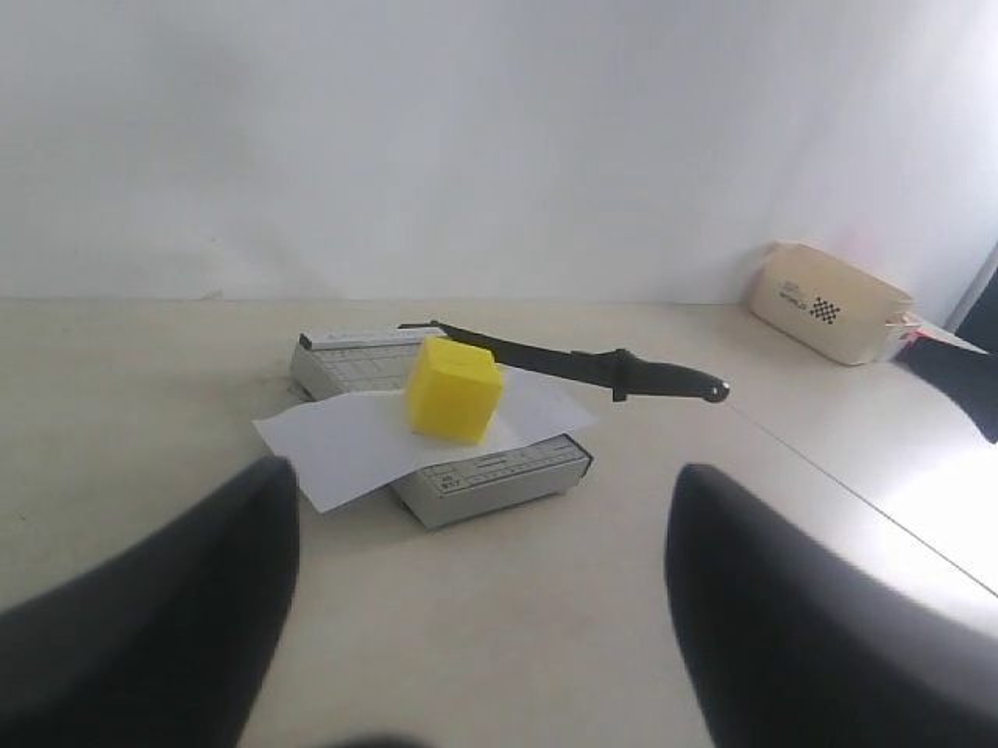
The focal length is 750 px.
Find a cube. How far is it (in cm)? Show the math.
Location: (456, 382)
Opposite edges: (442, 436), (466, 344)
Span in pixels = √((466 − 442)² + (436 − 344)²) = 95 px
Real span ≈ 8.1 cm
Distance from the camera = focal length × real span ÷ span in pixels = 750 × 8.1 ÷ 95 = 63.9 cm
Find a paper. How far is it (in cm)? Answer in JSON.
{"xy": [348, 443], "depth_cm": 57.5}
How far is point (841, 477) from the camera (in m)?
0.913
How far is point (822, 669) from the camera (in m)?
0.073
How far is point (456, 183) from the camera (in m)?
0.879
